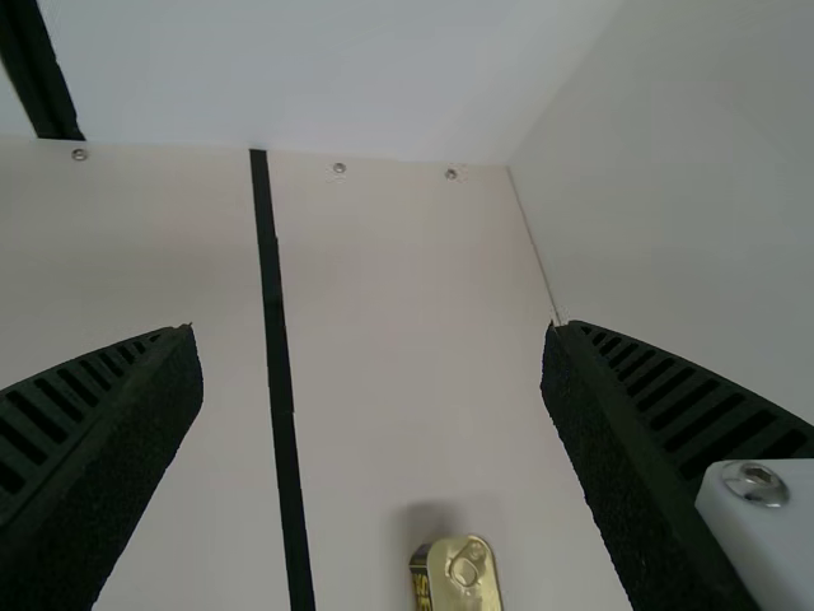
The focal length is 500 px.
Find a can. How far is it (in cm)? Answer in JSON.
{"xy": [453, 572], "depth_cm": 37.2}
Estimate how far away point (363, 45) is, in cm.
45.9
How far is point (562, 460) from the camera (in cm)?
49.2
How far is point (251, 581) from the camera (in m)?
0.37
